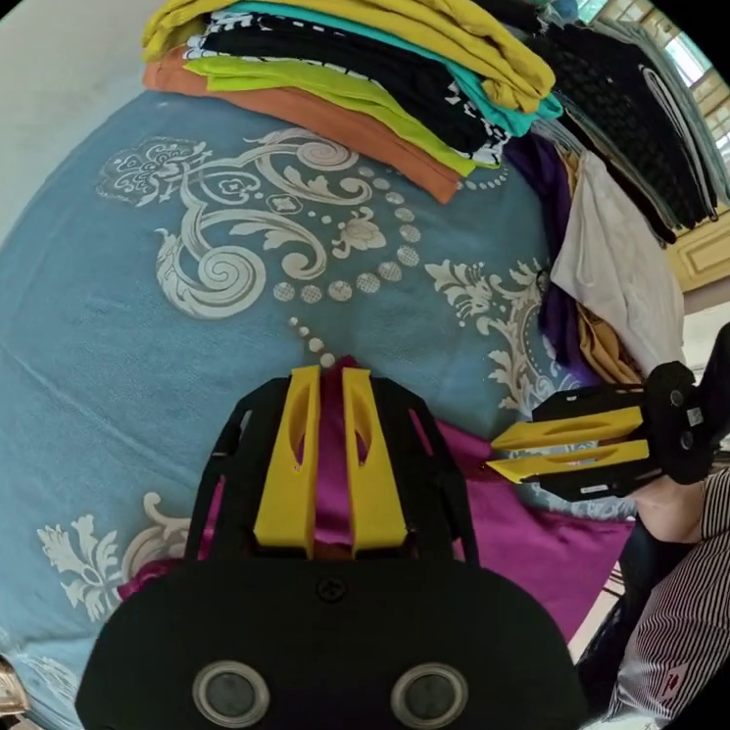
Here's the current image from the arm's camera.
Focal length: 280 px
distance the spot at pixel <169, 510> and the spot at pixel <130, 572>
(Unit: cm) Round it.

9 centimetres

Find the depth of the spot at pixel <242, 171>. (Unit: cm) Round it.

23 centimetres

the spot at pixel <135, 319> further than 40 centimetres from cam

no

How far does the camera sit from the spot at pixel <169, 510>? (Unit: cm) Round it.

16 centimetres

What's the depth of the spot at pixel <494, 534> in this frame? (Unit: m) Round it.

0.22 metres

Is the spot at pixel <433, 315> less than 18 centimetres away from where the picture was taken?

no

